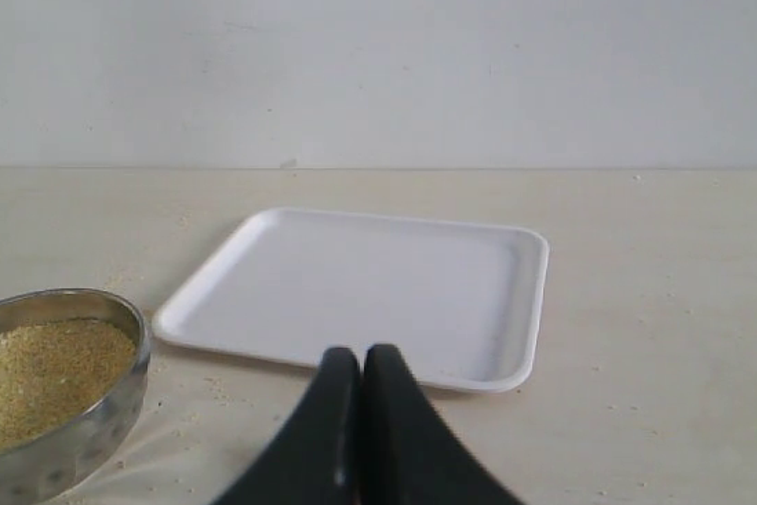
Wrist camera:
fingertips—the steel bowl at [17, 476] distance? Around 26.6 cm, I'd say.
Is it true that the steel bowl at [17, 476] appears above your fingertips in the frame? No.
